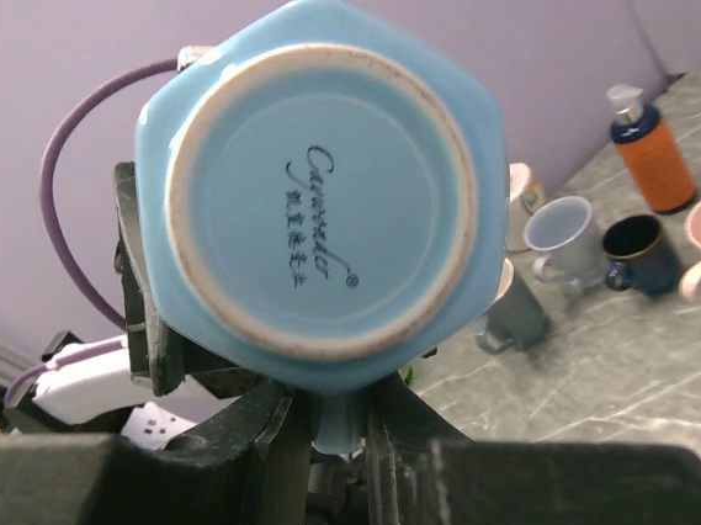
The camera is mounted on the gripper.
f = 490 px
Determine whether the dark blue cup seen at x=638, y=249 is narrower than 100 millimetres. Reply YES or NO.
YES
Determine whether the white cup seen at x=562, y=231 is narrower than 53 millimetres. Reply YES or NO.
NO
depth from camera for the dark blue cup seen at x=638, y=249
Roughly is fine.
553 millimetres
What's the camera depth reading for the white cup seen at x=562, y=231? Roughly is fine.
606 millimetres
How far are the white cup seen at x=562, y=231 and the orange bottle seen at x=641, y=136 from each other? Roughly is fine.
134 millimetres
